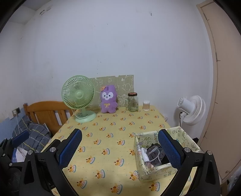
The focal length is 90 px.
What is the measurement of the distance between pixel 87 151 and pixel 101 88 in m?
0.526

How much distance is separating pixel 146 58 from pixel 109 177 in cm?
82.1

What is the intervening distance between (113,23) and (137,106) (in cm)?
75.8

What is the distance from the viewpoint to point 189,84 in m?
0.750

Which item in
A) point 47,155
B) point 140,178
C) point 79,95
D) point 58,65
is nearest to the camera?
point 47,155

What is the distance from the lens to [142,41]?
647mm

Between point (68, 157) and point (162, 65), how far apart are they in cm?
85.8

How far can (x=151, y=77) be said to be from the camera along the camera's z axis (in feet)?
2.452

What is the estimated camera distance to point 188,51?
25.21 inches

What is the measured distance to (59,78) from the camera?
29.06 inches

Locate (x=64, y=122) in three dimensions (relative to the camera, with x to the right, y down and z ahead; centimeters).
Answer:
(-59.7, 20.3, 86.1)

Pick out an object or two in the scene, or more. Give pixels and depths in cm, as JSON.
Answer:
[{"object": "white floor fan", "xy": [191, 110], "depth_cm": 62.8}, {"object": "pale patterned storage box", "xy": [152, 170], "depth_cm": 16.8}]

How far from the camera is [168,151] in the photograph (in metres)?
0.079

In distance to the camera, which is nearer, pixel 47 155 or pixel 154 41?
pixel 47 155

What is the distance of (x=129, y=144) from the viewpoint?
39.3 centimetres

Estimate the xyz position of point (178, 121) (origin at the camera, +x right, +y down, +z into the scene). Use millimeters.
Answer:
(662, 209, 891)

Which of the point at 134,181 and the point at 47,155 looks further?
the point at 134,181

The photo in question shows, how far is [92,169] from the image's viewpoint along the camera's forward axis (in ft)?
0.881
